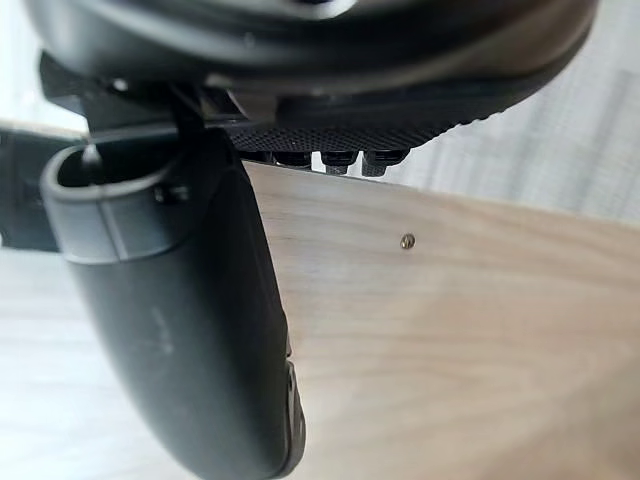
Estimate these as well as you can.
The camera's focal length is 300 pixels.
pixel [393, 238] behind pixel [234, 432] (depth) = 12.0 cm
pixel [188, 109] distance to camera = 5.3 cm
more distant of pixel [333, 344] / pixel [238, 403] = Pixel [333, 344]
est. distance pixel [234, 432] to pixel [393, 238] = 14.1 cm
measured depth of pixel [334, 193] = 16.6 cm
estimated depth of pixel [311, 200] = 16.1 cm
